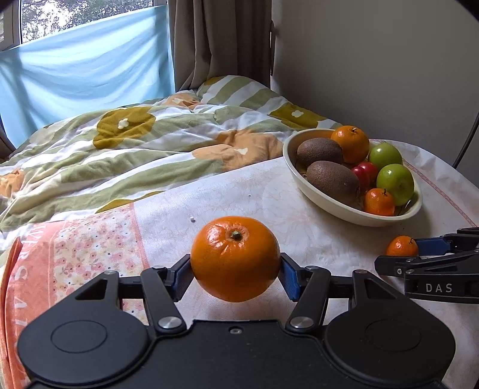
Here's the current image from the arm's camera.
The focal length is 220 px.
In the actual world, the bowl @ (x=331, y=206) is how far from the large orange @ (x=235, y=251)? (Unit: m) 0.128
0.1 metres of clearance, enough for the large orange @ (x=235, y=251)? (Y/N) Y
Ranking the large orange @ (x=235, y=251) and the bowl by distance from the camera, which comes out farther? bowl
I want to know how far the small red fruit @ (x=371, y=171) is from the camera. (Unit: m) 0.243
